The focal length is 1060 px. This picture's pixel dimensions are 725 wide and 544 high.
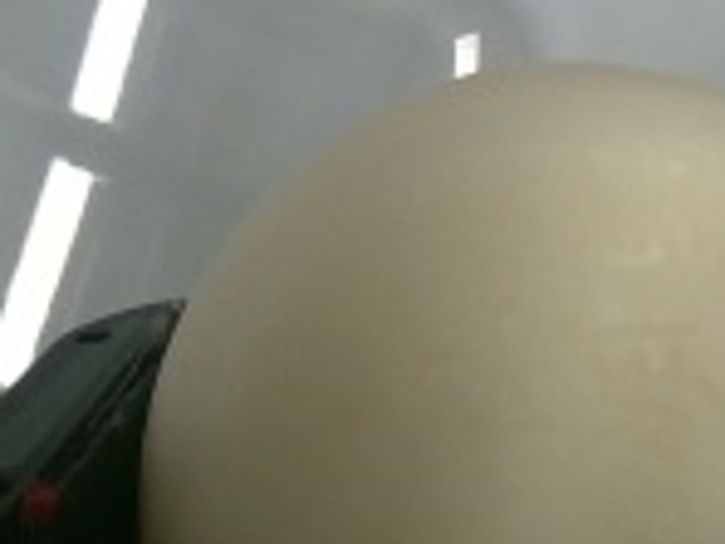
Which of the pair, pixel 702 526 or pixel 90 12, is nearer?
pixel 702 526

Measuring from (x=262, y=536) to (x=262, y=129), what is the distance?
4.49 inches

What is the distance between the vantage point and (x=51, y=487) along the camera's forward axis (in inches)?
2.64

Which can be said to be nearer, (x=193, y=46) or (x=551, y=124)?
(x=551, y=124)

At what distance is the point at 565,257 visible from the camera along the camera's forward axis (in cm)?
6.1

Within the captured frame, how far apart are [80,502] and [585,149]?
0.039 meters

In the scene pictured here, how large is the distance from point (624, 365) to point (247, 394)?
0.94 inches

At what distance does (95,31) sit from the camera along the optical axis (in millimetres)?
176

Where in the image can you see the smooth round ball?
(580, 492)

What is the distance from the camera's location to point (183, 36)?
17.4 centimetres

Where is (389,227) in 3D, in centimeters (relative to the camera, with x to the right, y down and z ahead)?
(0.2, -0.3, 6.5)

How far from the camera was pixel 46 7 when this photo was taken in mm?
177

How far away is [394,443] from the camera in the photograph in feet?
0.205

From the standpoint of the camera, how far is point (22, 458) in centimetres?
7.0

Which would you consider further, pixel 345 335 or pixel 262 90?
pixel 262 90

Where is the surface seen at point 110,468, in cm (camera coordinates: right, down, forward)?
(-1.7, 1.4, 7.4)

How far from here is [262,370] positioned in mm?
67
